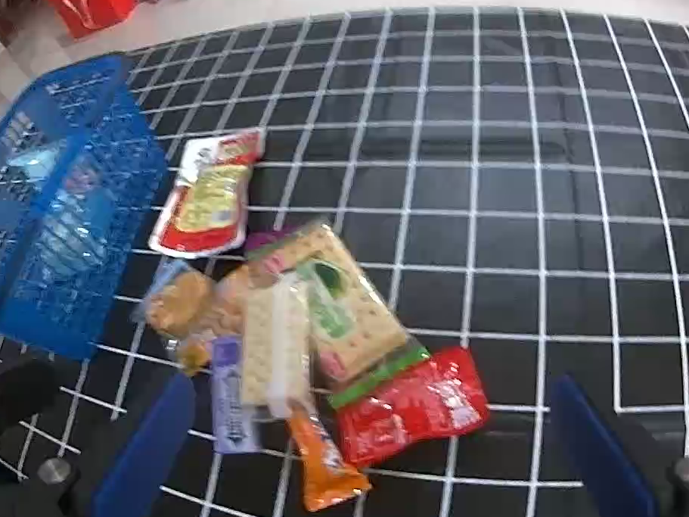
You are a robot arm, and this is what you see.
(1) From the orange wrapper near (329, 481), in which camera directions and by how much does the blue basket near (51, 204) lie? Left/right, up/down, forward/back please.
a) 20.3 cm left, 16.5 cm up, 3.1 cm forward
b) 20.3 cm left, 16.5 cm down, 3.1 cm forward
c) 20.3 cm right, 16.5 cm up, 3.1 cm forward
d) 20.3 cm right, 16.5 cm down, 3.1 cm forward
Solution: a
(2) The red packet near (438, 399) is the target. Which way does the orange wrapper near (329, 481) have to move in the image to reach it, right or left?
a) left
b) right
Solution: b
(3) is the orange wrapper near (329, 481) down or up from the red packet near (438, 399) in the frame
a) down
b) up
Solution: a
